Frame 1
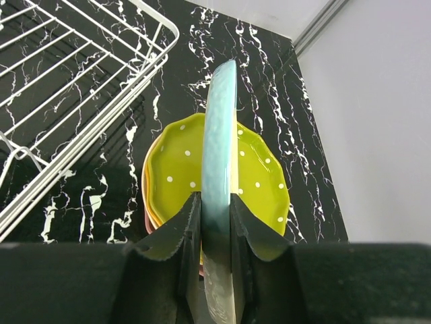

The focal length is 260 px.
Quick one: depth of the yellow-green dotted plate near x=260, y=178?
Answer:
368 mm
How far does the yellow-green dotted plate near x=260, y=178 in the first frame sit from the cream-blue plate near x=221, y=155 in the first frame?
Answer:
246 mm
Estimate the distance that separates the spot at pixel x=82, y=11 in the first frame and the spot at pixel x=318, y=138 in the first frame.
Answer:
495 mm
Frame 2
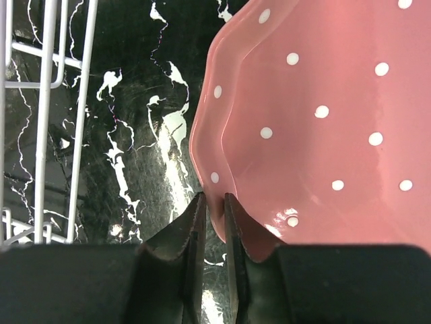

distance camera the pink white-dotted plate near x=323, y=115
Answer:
141 mm
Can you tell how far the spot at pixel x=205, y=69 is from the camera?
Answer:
137 mm
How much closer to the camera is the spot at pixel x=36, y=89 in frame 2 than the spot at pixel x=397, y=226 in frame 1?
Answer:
253 mm
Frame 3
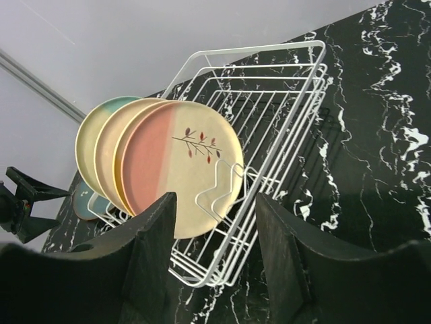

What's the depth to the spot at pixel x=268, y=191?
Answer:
436 mm
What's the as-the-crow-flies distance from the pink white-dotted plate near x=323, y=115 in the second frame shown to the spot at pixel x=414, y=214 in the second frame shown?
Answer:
75 mm
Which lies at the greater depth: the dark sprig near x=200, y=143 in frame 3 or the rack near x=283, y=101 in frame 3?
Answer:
the rack
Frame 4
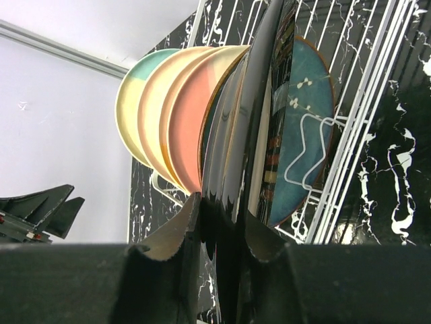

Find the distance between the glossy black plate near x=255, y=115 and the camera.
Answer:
103 mm
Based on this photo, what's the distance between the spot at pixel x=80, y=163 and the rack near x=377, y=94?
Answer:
758 mm
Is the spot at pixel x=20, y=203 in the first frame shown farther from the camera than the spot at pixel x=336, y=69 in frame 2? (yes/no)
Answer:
yes
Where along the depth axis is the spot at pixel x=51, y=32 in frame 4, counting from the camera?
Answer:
711 mm
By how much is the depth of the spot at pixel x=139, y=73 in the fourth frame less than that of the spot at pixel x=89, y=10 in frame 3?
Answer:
213 mm
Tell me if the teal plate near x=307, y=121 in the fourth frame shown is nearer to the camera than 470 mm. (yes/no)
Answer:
yes
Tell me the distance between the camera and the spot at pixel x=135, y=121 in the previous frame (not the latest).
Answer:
374 mm
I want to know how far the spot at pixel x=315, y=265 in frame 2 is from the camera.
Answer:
32 mm
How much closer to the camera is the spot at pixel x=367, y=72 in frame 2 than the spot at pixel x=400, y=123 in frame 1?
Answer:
302 mm
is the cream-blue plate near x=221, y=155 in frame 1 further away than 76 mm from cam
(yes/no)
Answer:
yes
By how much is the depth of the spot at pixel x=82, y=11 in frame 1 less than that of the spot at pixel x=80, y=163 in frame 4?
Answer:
343 mm
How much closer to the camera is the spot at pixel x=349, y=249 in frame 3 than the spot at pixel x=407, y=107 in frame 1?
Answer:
355 mm
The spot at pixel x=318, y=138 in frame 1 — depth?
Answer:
558 mm
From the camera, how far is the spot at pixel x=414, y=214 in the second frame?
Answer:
145 mm
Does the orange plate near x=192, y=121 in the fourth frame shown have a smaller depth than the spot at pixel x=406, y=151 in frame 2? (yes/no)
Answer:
no
